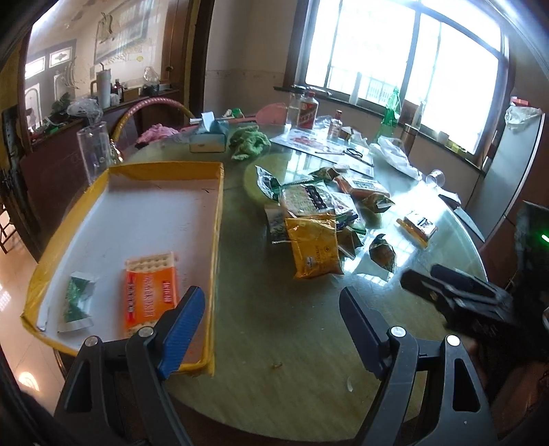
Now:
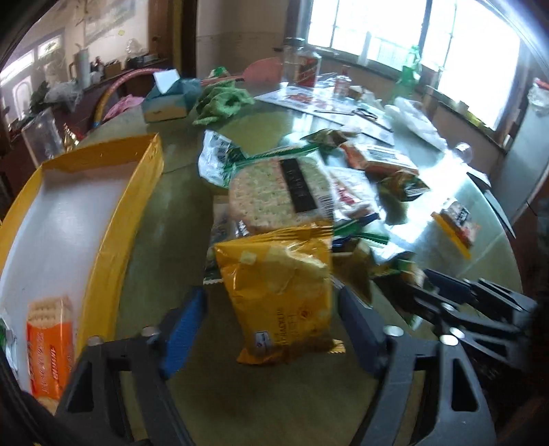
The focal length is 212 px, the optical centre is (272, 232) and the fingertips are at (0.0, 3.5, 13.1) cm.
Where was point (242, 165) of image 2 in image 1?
[283, 188]
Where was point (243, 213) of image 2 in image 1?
[291, 210]
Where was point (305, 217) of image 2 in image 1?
[322, 211]
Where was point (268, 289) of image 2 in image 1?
[311, 237]
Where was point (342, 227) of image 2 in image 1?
[339, 216]
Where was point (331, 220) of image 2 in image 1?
[334, 213]
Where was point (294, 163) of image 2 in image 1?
[312, 188]
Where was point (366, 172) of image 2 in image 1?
[351, 195]
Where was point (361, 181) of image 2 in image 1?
[348, 200]
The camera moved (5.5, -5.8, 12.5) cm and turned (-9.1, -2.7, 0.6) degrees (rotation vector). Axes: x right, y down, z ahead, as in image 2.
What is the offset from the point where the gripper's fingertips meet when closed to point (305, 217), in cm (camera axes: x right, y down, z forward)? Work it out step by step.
In image 1: (322, 211)
Lens distortion: small
Corrected for the turn = (322, 211) rotated by (9.1, 2.7, -0.6) degrees = (334, 175)
Shift in y = 175 - 217 = -42 px
Pixels from centre = 175 - 232 = -57 px
Depth = (focal length * move down - pixels from centre * move ahead) / shift = (212 * (-5.8) - (-57) * 12.5) / (-42) = (-1229.6 - (-712.5)) / (-42) = -517.1 / (-42) = 12.3 cm
Right of the camera = (x - centre x) * depth / focal length = (305 - 272) * 12.3 / 212 = 1.9 cm
Down from the camera = (y - centre y) * depth / focal length = (217 - 232) * 12.3 / 212 = -0.9 cm
From the fingertips = (right, down, depth) - fingertips = (1.9, -0.9, 12.3) - (0.0, 3.5, 13.1) = (1.9, -4.4, -0.8) cm
Would closing now pinch that exact spot? no
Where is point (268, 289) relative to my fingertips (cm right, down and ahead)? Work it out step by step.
In image 1: (311, 237)
Lens distortion: small
Corrected for the turn = (311, 237) rotated by (9.1, 2.7, -0.6) degrees = (322, 203)
Shift in y = 203 - 289 = -86 px
Pixels from centre = 203 - 232 = -29 px
Depth = (focal length * move down - pixels from centre * move ahead) / shift = (212 * (-5.8) - (-29) * 12.5) / (-86) = (-1229.6 - (-362.5)) / (-86) = -867.1 / (-86) = 10.1 cm
Right of the camera = (x - centre x) * depth / focal length = (268 - 272) * 10.1 / 212 = -0.2 cm
Down from the camera = (y - centre y) * depth / focal length = (289 - 232) * 10.1 / 212 = 2.7 cm
From the fingertips = (right, down, depth) - fingertips = (-0.2, 2.7, 10.1) - (0.0, 3.5, 13.1) = (-0.2, -0.8, -3.0) cm
Would closing now pinch that exact spot? maybe
